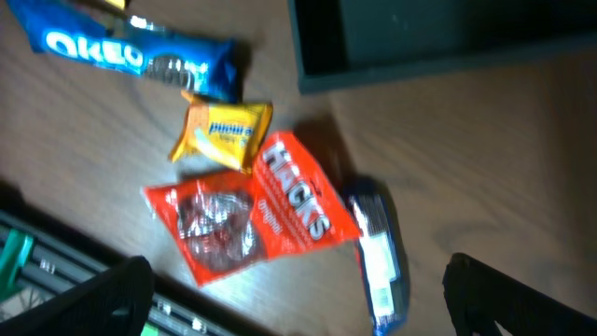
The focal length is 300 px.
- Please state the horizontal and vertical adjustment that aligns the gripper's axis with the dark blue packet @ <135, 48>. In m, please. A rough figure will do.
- Left 0.13 m and up 0.06 m
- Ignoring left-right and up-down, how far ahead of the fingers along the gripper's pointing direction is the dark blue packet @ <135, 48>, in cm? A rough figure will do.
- Around 18 cm
